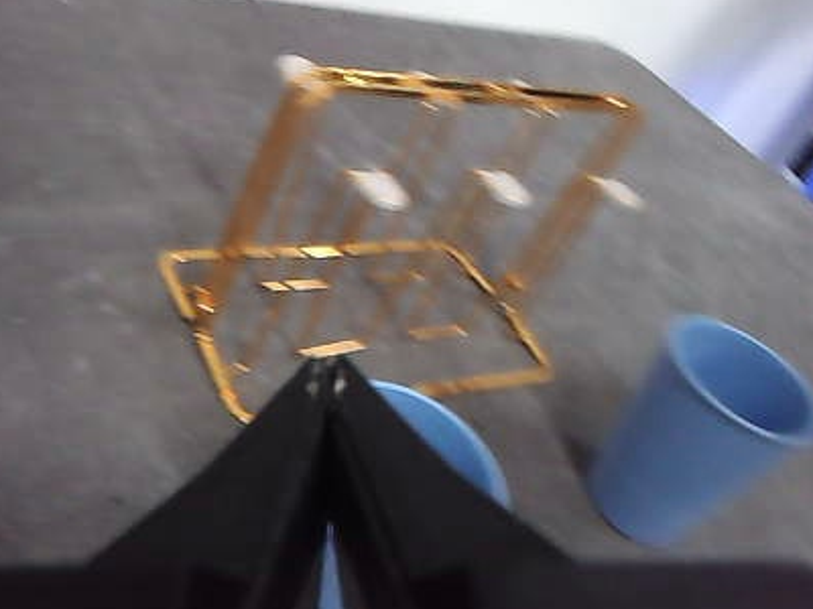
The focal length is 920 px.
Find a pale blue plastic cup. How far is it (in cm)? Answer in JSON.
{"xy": [720, 413], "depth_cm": 43.7}
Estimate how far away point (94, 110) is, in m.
0.635
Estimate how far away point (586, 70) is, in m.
1.063
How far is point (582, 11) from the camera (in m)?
1.113
